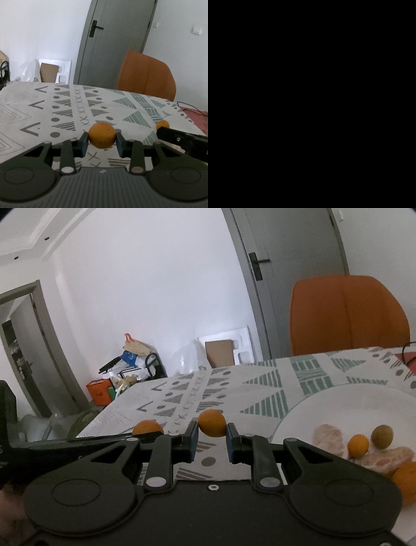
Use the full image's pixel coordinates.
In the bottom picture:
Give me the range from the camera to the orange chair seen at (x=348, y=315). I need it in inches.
roughly 20.3in
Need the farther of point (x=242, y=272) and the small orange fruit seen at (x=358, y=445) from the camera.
point (x=242, y=272)
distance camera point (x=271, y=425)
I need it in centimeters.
roughly 23.7cm
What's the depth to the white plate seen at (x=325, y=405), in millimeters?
roughly 201mm
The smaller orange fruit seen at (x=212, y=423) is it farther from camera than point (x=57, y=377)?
nope
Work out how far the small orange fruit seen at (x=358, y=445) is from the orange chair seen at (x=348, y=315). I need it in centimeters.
roughly 56.5cm
